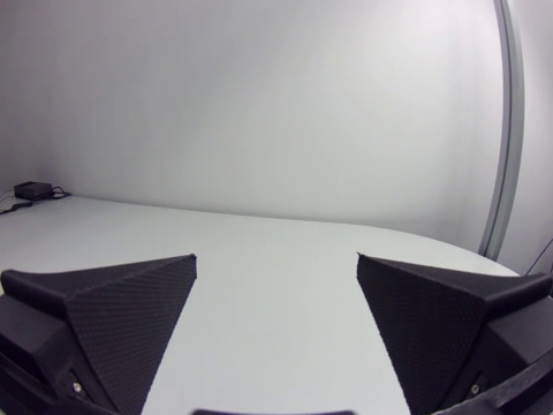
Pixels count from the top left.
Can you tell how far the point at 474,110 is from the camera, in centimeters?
Approx. 63.9 centimeters

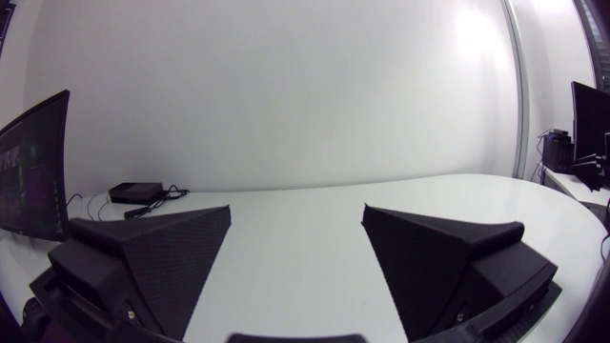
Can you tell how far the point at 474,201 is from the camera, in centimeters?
Approx. 52.1 centimeters

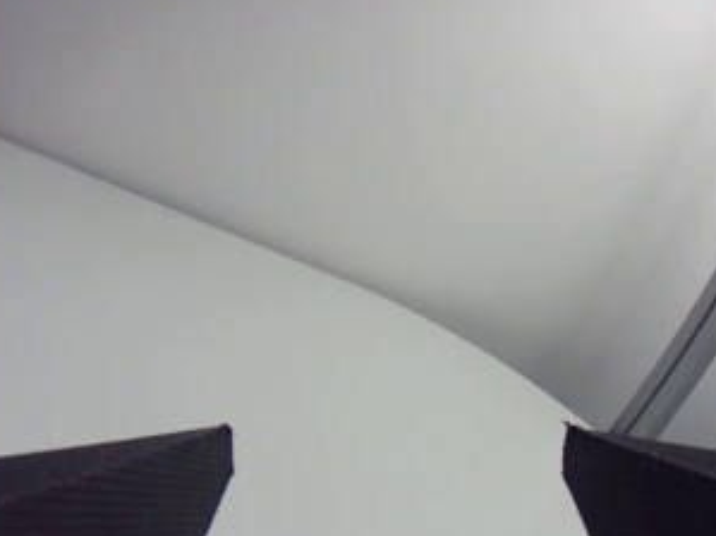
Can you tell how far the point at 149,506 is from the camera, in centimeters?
Approx. 7.8 centimeters

